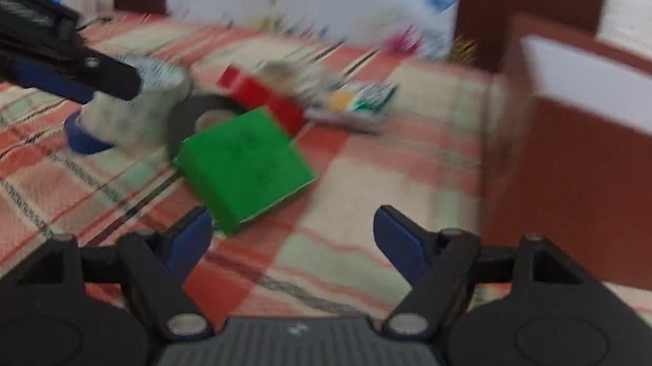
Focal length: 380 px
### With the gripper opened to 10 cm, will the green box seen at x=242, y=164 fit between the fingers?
yes

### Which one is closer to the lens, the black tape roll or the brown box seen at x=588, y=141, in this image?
the brown box

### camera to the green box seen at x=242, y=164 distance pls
~20.9 cm

